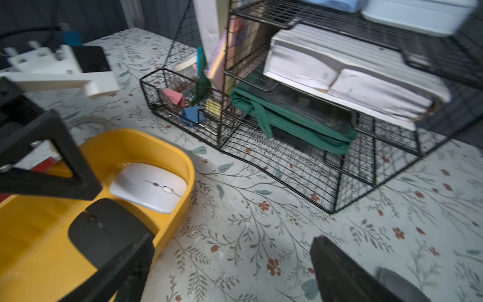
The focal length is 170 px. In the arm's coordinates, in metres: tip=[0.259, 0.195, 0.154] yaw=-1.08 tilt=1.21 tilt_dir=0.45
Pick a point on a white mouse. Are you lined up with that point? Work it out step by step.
White mouse: pixel (146, 185)
Going straight down, the gripper lands at: (223, 281)
Offset right in the image ≈ -0.113 m
Offset up in the image ≈ 0.098 m
Image right, in the arm's axes = (cos(yaw), sin(yaw)) = (cos(-1.08), sin(-1.08)) = (0.471, -0.882)
Image up, in the arm's axes = (-sin(yaw), cos(yaw)) = (0.882, 0.471)
Move = offset right × image right + offset up × image up = -0.113 × (0.471, -0.882) + 0.098 × (0.882, 0.471) = (0.033, 0.146) m
Goal = tip + move = (0.259, 0.195) + (0.033, 0.146) = (0.292, 0.341) m
Distance to move = √(0.033² + 0.146²) = 0.150 m
Lined up (within 0.02 m)? 0.150 ≥ 0.02, so no
